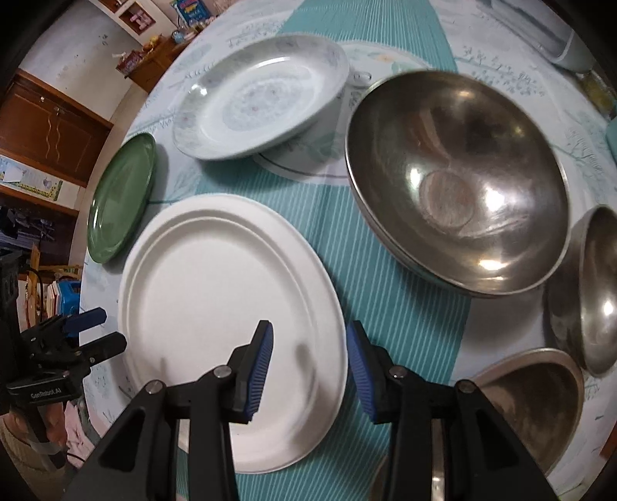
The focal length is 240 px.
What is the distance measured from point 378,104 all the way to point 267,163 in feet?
0.349

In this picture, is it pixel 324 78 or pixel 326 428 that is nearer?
pixel 326 428

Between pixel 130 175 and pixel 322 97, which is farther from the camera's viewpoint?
pixel 130 175

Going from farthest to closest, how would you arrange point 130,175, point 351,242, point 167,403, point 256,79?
point 130,175 > point 256,79 > point 351,242 > point 167,403

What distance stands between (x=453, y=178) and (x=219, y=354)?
0.195 m

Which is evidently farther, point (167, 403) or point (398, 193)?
point (398, 193)

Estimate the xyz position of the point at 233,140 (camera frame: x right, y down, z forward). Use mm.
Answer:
(-69, -113, 184)

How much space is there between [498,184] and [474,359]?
0.109 metres

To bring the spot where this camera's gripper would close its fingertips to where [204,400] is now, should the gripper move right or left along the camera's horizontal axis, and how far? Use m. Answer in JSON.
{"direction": "left", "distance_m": 0.035}

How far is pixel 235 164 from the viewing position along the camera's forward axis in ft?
0.598

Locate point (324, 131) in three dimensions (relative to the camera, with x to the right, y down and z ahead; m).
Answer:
(0.012, -0.106, 0.165)

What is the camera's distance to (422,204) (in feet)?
0.359

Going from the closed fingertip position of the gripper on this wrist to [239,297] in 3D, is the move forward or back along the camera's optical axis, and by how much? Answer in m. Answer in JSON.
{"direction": "forward", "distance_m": 0.029}

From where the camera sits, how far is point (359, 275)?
0.145 m

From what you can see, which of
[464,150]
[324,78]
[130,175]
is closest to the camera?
[464,150]

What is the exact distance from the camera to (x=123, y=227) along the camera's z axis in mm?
215

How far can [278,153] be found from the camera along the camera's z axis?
173 millimetres

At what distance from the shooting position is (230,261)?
0.164 meters

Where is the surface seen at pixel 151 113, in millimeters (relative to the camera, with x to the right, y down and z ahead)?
(-252, -242, 251)

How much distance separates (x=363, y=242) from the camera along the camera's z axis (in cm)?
14.7

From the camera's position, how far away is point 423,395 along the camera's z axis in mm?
62

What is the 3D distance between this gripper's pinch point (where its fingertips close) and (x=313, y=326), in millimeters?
5

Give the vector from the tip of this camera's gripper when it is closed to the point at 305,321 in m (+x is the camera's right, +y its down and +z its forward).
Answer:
(-0.004, -0.002, 0.011)

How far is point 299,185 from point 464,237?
11.5cm

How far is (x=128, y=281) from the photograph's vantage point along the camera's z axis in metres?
0.178

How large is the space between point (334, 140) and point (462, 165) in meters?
0.097

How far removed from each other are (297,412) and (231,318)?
7.9 cm
